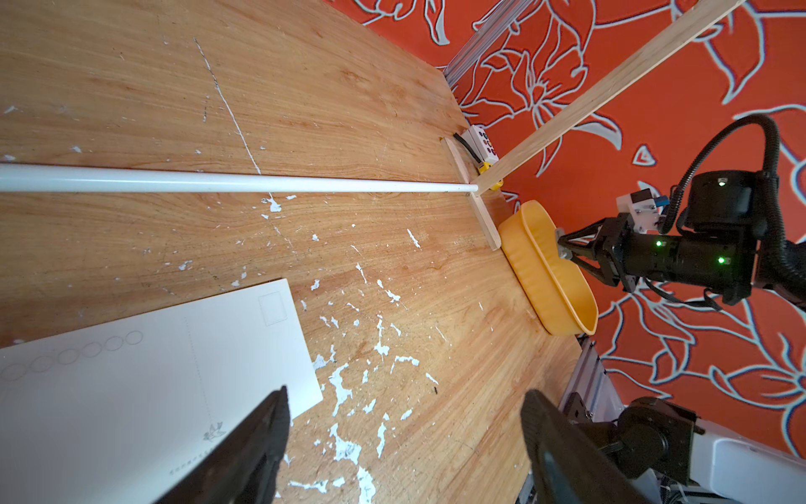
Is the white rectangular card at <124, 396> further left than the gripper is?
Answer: Yes
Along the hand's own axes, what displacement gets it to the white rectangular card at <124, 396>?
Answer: 15.0 centimeters left / 4.7 centimeters down / 3.7 centimeters forward
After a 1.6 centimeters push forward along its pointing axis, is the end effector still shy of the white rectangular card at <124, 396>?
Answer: Yes
